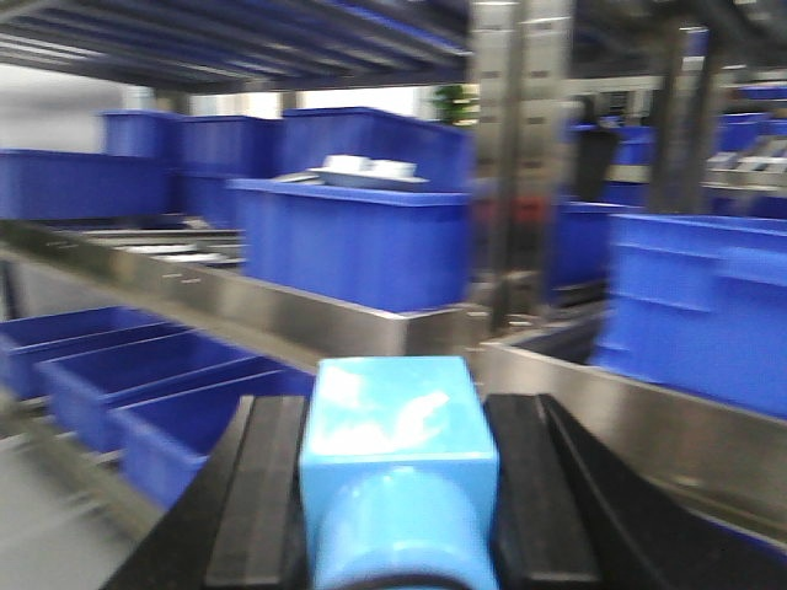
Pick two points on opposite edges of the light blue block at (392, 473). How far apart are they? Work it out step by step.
Physical span ≈ 3.1 cm
Opposite edges: (299, 473), (498, 473)
Apparent span = 498 − 299 = 199 px
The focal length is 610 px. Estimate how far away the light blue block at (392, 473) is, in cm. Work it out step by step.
Distance = focal length × physical span ÷ apparent span = 610 × 3.1 ÷ 199 = 9.5 cm
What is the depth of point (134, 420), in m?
1.298
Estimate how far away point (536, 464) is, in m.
0.100
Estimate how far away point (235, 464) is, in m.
0.098
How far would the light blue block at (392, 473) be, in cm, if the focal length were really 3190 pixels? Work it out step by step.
Distance = focal length × physical span ÷ apparent span = 3190 × 3.1 ÷ 199 = 49.7 cm
